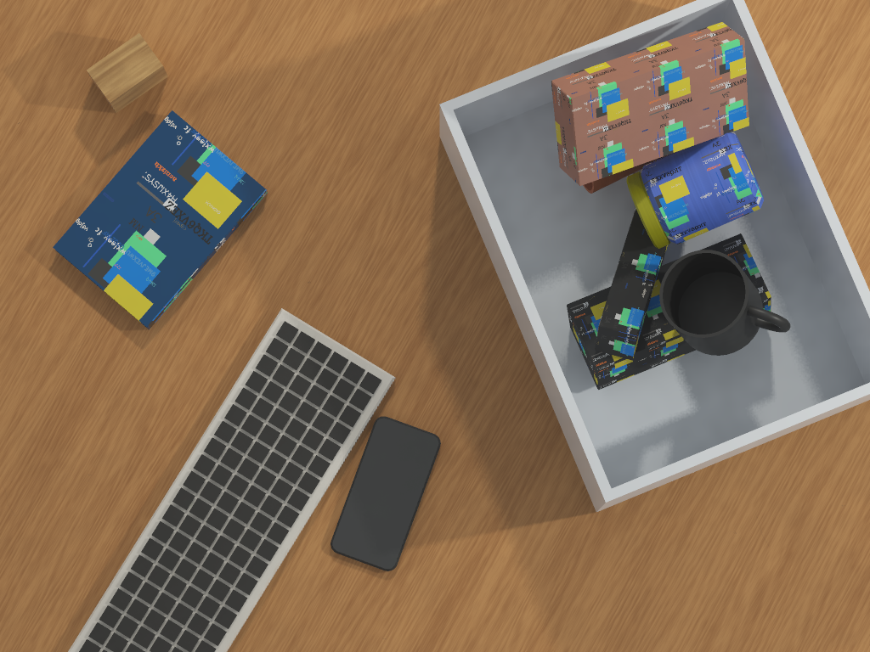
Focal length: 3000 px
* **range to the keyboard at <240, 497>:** 2.90 m
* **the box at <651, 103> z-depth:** 2.74 m
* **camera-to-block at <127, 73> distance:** 2.90 m
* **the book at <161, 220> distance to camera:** 2.92 m
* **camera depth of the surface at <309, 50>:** 2.96 m
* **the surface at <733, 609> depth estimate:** 2.90 m
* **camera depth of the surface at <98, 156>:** 2.95 m
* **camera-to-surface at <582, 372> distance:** 2.92 m
